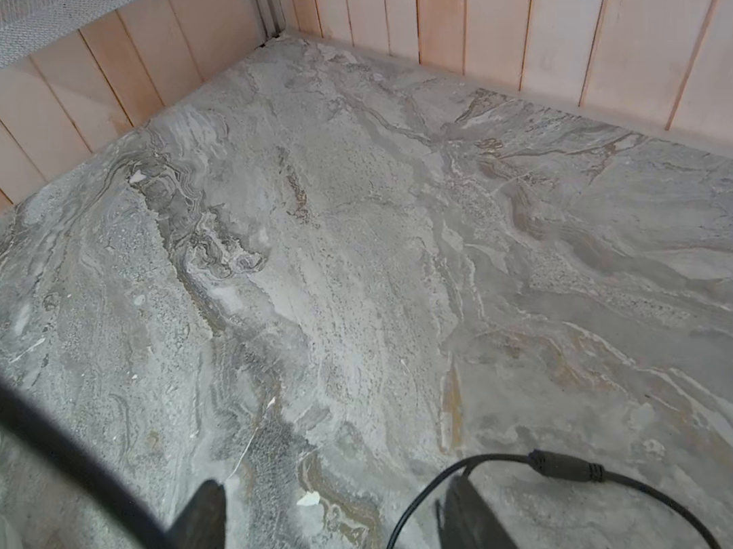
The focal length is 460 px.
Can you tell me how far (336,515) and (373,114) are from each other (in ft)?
1.19

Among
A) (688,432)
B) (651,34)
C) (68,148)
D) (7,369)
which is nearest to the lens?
(688,432)

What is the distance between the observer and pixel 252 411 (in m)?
0.29

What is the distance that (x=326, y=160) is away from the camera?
44.1 cm

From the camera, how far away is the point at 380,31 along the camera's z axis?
57.7 centimetres

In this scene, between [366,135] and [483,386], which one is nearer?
[483,386]

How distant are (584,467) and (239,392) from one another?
0.20 meters

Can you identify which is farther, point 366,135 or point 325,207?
point 366,135

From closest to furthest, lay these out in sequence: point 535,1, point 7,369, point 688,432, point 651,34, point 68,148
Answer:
point 688,432
point 7,369
point 651,34
point 535,1
point 68,148

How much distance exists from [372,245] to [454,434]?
0.495 feet

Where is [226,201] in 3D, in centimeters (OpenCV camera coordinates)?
(-13.8, -6.7, 43.1)

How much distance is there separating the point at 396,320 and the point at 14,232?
43.0 cm

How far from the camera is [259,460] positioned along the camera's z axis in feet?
0.90

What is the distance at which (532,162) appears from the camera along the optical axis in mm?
392

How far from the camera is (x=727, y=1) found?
13.34 inches

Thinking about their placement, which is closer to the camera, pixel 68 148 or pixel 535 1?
pixel 535 1

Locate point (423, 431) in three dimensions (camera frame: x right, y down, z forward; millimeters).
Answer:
(31, 84, 272)

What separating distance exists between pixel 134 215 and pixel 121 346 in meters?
0.15

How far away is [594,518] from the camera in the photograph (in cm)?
23.6

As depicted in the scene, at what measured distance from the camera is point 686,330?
0.932 feet

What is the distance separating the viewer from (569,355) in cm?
28.5

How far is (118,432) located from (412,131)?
1.135 feet

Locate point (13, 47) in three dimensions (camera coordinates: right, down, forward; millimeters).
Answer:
(-335, -201, 393)
